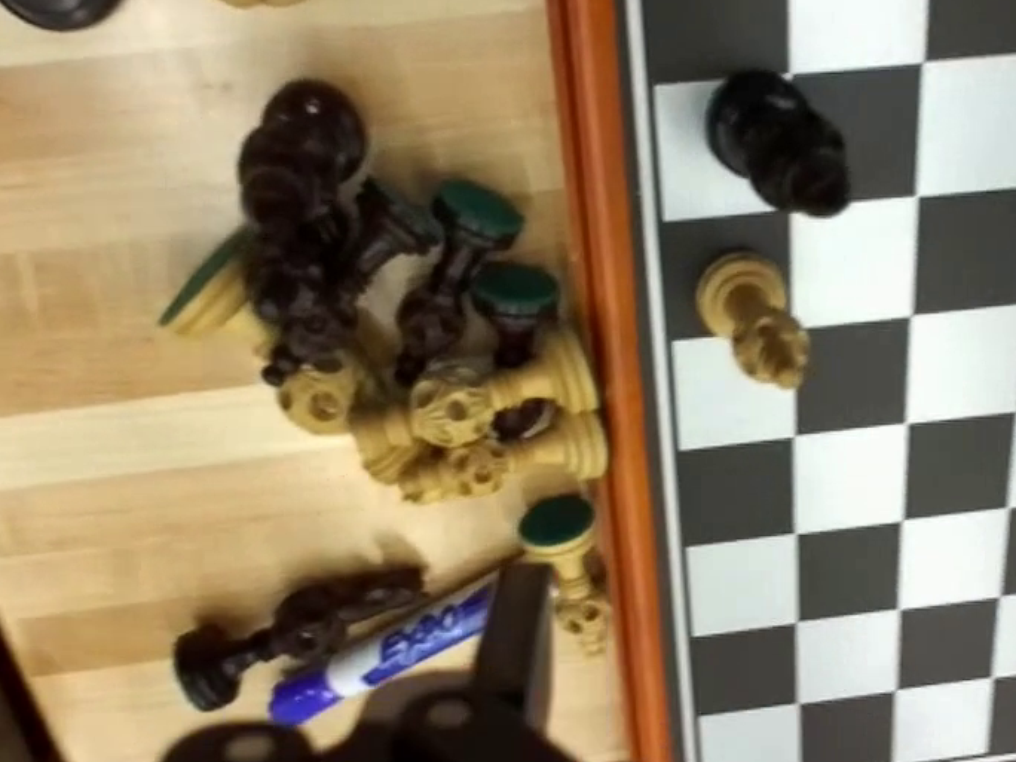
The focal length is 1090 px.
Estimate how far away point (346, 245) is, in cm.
32.7
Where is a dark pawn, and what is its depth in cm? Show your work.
Pixel: (776, 140)
Edges: (748, 180), (815, 113)
Size in the image = sqrt((815 - 748)**2 + (180 - 113)**2) = 95 px
Real size ~ 2.3 cm
Distance = focal length * real size / size in the image = 1090 * 2.3 / 95 = 26.4 cm
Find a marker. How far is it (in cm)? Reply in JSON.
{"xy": [452, 618], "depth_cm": 38.8}
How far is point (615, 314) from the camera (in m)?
0.339
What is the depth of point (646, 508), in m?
0.373
